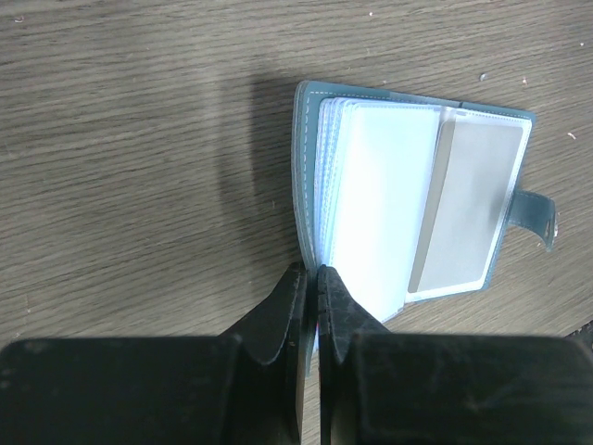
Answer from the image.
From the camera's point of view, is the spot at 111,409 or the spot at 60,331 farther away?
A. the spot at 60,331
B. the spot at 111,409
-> A.
